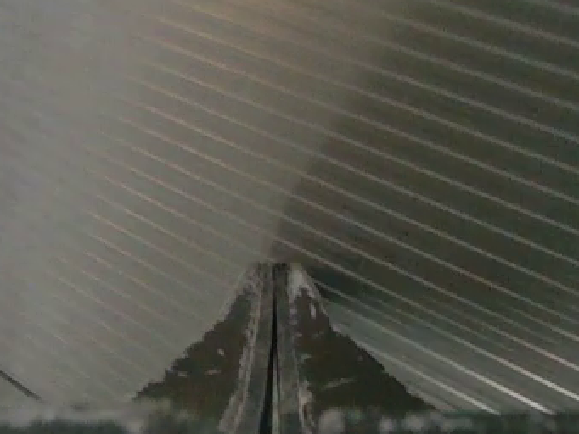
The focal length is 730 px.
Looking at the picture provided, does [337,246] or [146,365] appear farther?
[146,365]

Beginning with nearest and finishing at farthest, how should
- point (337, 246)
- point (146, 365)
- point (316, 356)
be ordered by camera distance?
point (316, 356) → point (337, 246) → point (146, 365)

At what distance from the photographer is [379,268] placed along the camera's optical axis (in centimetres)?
13.9

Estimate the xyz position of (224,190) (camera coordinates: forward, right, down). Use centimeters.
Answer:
(15.3, -1.4, -0.6)

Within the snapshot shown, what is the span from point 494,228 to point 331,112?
37mm

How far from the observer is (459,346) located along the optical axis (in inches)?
5.27

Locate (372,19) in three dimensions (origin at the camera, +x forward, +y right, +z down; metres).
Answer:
(0.133, 0.015, -0.036)

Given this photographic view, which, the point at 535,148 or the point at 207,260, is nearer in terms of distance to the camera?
the point at 535,148

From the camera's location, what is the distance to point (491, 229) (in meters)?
0.128

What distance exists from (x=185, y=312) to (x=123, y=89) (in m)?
0.052

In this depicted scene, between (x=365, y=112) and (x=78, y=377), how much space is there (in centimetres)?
9.9

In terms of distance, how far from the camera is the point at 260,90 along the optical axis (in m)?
0.146

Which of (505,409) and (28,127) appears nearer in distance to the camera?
(505,409)

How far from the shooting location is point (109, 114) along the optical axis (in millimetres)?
165

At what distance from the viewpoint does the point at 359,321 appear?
0.469 ft

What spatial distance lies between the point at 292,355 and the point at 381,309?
0.049m

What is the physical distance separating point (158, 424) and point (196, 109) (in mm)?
125

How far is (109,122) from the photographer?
166 millimetres

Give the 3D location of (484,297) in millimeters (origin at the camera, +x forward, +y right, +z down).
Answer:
(130, 34, 14)

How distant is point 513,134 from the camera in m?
0.124

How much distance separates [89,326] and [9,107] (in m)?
0.058

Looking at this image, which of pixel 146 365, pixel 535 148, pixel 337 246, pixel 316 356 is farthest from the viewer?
pixel 146 365

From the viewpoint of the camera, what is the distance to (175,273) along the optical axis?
0.162 meters
